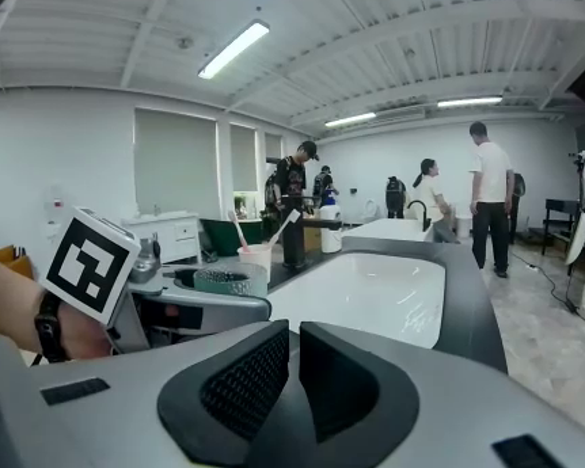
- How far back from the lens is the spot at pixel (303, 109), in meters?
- 4.151 m
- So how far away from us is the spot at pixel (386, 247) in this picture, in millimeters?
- 676 mm
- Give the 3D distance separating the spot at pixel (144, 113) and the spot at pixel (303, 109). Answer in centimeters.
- 322.2 cm
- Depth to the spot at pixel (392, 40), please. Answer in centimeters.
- 184.9 cm
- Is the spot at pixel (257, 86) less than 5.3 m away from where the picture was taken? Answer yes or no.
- yes
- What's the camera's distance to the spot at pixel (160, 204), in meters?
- 2.987 m
